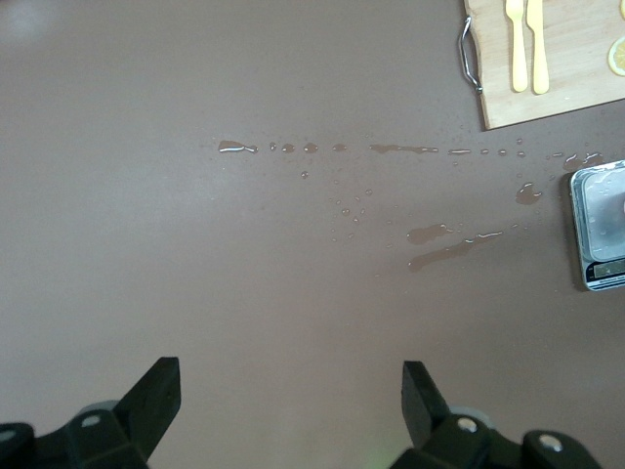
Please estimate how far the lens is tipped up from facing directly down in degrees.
Around 7°
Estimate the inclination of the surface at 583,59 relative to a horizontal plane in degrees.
Around 1°
